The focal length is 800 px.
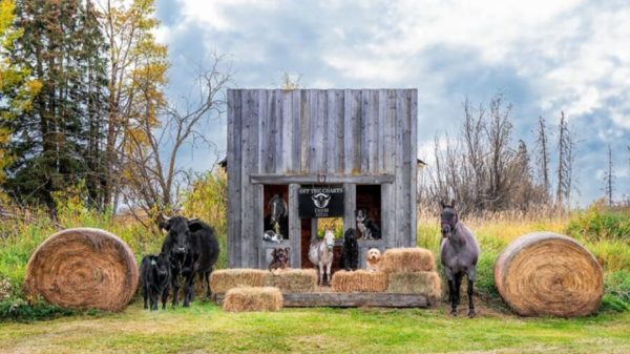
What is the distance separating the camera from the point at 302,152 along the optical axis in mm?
14742

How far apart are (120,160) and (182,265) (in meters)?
13.0

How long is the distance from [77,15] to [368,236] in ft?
67.3

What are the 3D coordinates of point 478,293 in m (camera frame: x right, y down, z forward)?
(2.87, 2.05, 13.98)

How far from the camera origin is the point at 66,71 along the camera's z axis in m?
29.4

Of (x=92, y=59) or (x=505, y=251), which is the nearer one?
(x=505, y=251)

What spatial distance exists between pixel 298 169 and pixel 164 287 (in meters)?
4.03

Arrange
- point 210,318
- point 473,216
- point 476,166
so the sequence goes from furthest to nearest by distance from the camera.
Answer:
point 476,166 > point 473,216 > point 210,318

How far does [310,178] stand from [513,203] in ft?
46.8

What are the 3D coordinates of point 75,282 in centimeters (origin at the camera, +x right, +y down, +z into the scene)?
(-372, 163, 1235)

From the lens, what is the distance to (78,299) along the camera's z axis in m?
12.4

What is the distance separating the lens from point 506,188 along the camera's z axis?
27.0 m

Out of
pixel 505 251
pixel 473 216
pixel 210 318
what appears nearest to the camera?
pixel 210 318

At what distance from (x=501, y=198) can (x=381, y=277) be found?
1510 cm

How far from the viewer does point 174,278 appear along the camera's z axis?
1168cm

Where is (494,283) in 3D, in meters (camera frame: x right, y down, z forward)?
(3.18, 1.88, 14.13)

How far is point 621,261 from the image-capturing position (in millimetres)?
16203

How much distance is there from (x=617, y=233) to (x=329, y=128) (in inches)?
342

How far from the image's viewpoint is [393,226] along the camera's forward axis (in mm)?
14602

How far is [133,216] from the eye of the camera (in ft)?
63.0

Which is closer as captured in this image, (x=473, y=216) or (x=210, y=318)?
(x=210, y=318)

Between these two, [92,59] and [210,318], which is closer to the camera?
[210,318]

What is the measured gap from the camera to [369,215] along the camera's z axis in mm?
16203
